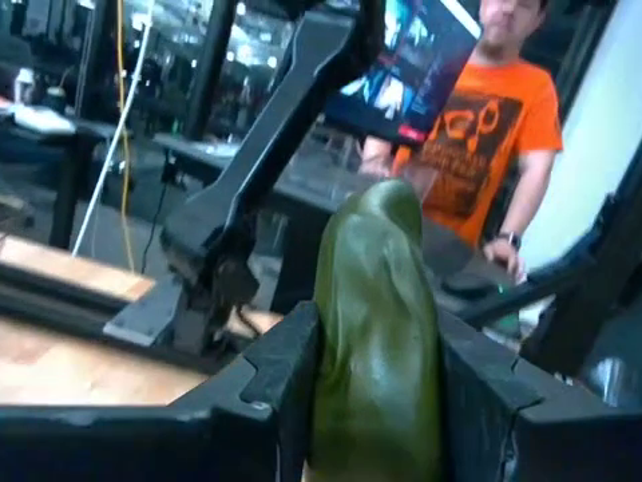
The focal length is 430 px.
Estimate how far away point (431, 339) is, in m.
0.087
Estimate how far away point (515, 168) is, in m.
1.290
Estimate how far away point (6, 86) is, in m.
1.649
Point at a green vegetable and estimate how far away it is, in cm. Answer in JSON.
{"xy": [376, 334], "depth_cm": 8.7}
